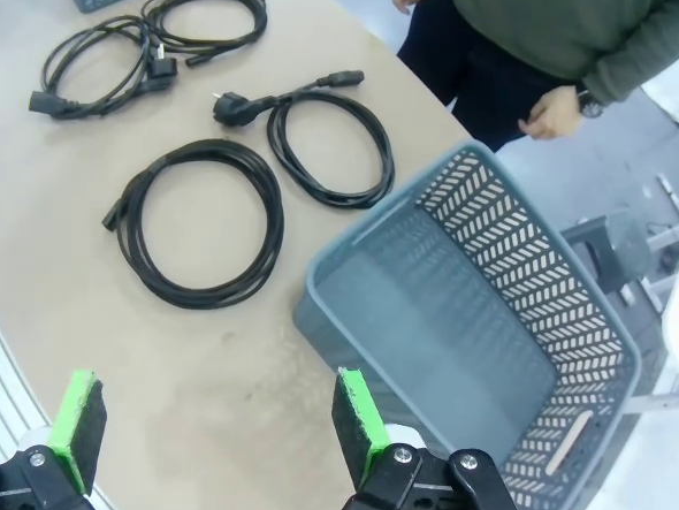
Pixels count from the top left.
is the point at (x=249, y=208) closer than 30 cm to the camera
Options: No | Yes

No

